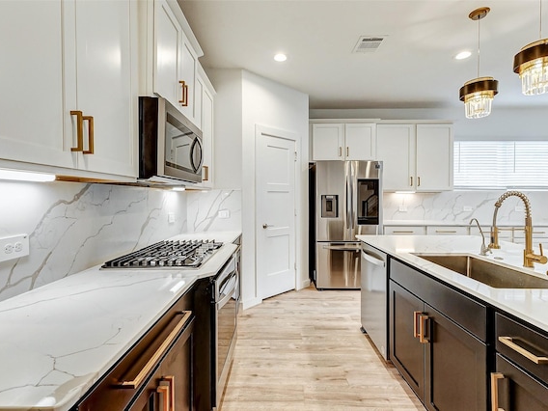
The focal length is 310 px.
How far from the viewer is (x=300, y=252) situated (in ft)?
13.9

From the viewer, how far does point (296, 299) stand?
380cm

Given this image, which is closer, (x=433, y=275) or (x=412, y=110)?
(x=433, y=275)

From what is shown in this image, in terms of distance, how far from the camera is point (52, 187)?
134 centimetres

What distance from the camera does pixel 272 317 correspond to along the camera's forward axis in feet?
10.5

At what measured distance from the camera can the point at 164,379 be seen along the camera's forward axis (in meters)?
1.02

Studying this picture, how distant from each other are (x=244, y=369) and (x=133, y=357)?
158 centimetres

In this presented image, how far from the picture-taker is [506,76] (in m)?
3.63

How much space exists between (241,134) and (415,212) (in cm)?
318

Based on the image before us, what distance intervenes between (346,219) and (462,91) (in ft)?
7.08

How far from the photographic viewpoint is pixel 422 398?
65.9 inches

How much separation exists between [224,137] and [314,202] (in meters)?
1.62

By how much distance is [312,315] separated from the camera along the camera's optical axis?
3.28 m

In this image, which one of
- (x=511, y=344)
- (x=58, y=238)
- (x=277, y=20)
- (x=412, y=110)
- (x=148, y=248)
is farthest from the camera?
(x=412, y=110)

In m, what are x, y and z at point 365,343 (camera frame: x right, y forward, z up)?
(0.78, 2.61, -1.19)

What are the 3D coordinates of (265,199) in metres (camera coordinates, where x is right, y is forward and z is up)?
(-0.10, 3.73, 0.07)

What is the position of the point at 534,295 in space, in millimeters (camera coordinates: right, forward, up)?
(954, 1105, -330)

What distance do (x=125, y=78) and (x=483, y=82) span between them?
2370 millimetres

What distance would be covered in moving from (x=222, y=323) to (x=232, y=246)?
679mm

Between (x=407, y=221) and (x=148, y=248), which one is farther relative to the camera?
(x=407, y=221)

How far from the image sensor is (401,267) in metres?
1.96

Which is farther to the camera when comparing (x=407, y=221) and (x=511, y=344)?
(x=407, y=221)

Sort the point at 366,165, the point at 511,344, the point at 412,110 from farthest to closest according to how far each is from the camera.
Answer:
the point at 412,110
the point at 366,165
the point at 511,344
